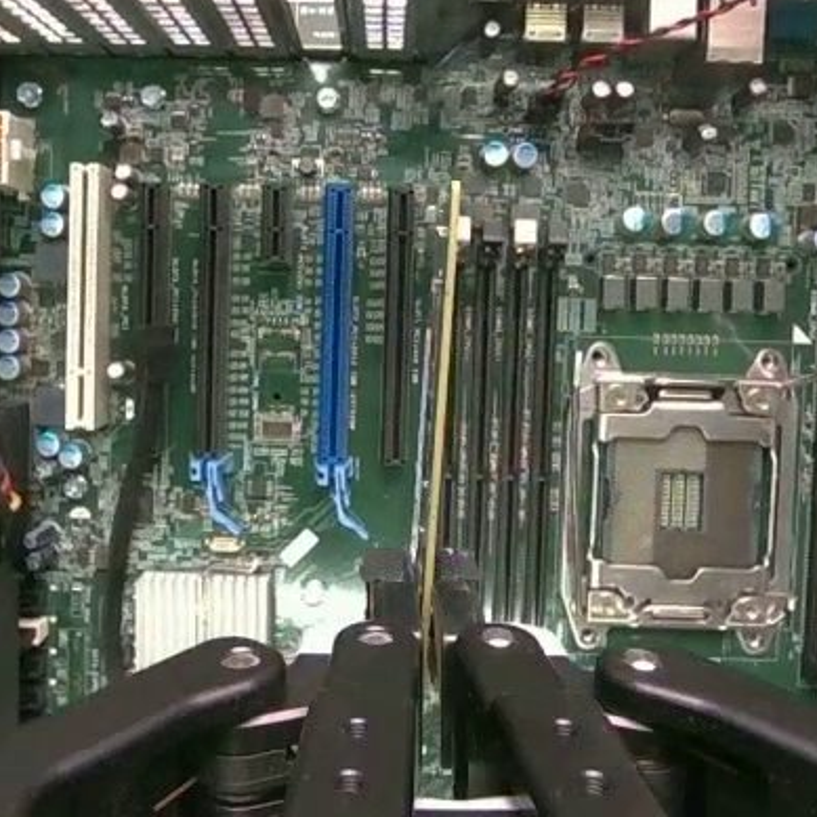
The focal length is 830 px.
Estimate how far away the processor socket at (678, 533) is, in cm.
27.9
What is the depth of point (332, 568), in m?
0.281
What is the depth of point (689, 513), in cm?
27.6
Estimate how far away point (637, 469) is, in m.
0.275
